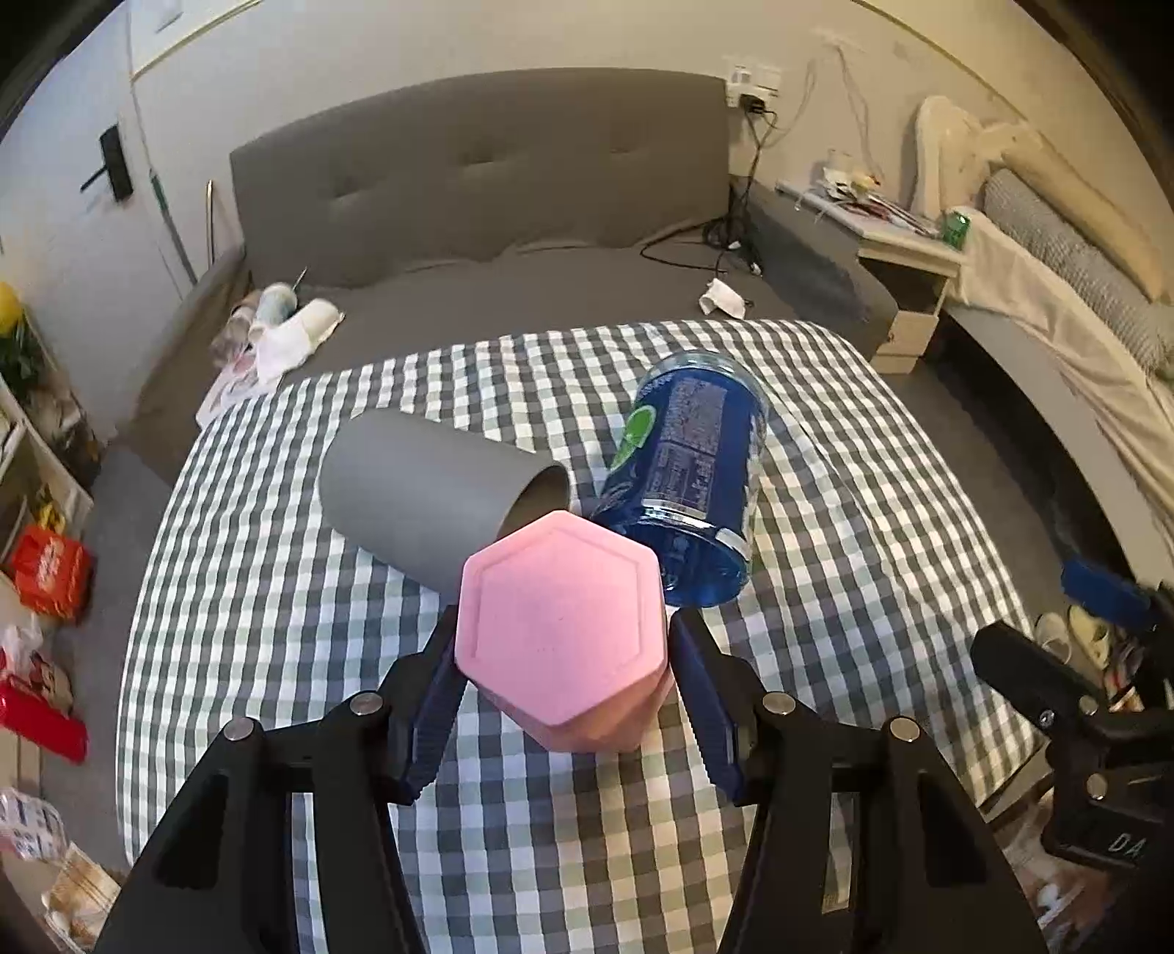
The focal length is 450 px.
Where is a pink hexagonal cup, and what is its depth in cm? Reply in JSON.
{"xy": [560, 630], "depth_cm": 9.6}
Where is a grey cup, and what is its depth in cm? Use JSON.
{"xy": [425, 492], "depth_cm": 16.1}
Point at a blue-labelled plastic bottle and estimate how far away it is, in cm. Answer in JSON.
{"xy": [690, 478], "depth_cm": 16.1}
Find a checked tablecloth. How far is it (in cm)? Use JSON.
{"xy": [293, 624], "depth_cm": 19.4}
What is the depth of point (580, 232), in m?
0.88
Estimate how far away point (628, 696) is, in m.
0.09
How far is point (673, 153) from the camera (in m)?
0.77
